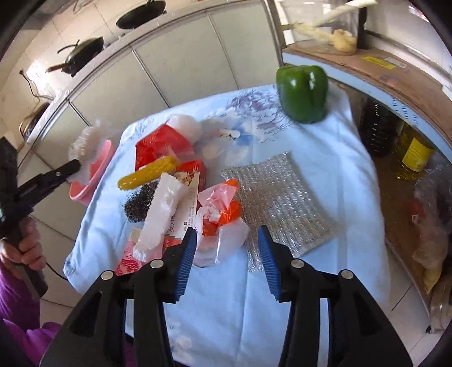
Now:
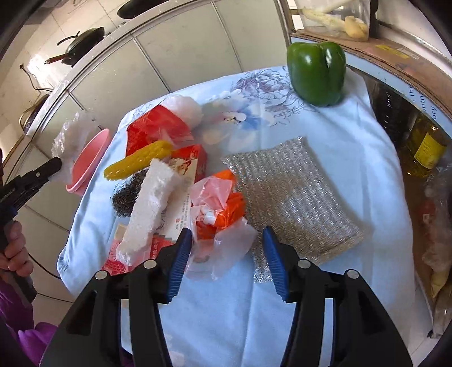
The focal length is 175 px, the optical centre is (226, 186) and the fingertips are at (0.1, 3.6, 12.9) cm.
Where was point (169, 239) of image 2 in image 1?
[179, 239]
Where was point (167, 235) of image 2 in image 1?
[176, 235]
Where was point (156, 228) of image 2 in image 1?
[167, 230]
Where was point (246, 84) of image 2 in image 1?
[240, 103]
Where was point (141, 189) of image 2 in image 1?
[153, 197]
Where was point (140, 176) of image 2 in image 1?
[150, 187]
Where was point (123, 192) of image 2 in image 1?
[133, 200]
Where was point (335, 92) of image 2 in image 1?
[317, 110]
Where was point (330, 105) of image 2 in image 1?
[314, 121]
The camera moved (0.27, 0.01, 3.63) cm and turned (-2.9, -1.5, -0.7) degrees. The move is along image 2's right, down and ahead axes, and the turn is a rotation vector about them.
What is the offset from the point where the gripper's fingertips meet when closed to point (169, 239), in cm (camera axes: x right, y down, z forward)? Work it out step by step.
Same point in image 1: (179, 239)
Lens distortion: small
With the camera's turn undone = (179, 239) rotated by (2.9, 1.5, 0.7) degrees = (184, 229)
Shift in x = 184 - 169 = 15 px
Pixels from centre = 184 - 226 = -42 px
Depth = (focal length * move right - pixels from centre * move ahead) / shift = (175 * 0.27 - (-42) * 3.63) / 15 = (47.25 - (-152.46)) / 15 = 199.71 / 15 = 13.3 cm
Right of the camera ≈ -4.6 cm
Down from the camera ≈ 4.3 cm
From the fingertips = (right, down, depth) - fingertips = (-4.6, 4.3, 13.3) - (0.1, 3.6, 12.9) = (-4.7, 0.7, 0.4) cm
Between the fingers? maybe
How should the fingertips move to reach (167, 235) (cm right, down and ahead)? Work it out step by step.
Same point in image 1: (176, 235)
Lens distortion: small
With the camera's turn undone = (176, 235) rotated by (2.9, 1.5, 0.7) degrees = (181, 225)
Shift in x = 181 - 167 = 14 px
Pixels from centre = 181 - 226 = -45 px
Depth = (focal length * move right - pixels from centre * move ahead) / shift = (175 * 0.27 - (-45) * 3.63) / 14 = (47.25 - (-163.35)) / 14 = 210.6 / 14 = 15.0 cm
Right of the camera ≈ -5.5 cm
Down from the camera ≈ 4.5 cm
From the fingertips = (right, down, depth) - fingertips = (-5.5, 4.5, 15.0) - (0.1, 3.6, 12.9) = (-5.6, 0.9, 2.1) cm
Between the fingers? no
